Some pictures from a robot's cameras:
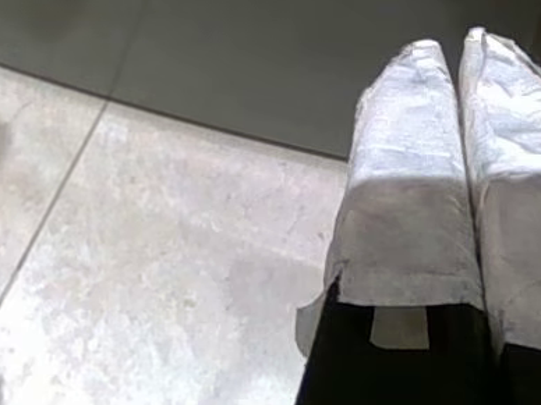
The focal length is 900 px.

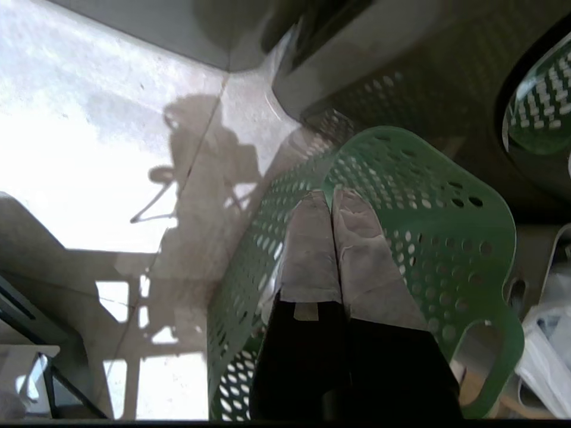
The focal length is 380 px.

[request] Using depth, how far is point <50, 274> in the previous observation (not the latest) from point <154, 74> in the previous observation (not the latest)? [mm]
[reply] Somewhere around 189 mm.
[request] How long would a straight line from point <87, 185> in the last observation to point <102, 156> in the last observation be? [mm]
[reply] Roughly 49 mm.
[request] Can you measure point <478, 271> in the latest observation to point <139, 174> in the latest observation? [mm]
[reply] Around 522 mm, point to point.
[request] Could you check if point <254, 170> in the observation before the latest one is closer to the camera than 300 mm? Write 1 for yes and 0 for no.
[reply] 0
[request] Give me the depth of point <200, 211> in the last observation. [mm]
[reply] It's 663 mm away.
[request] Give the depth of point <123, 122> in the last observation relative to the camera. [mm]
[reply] Roughly 615 mm.
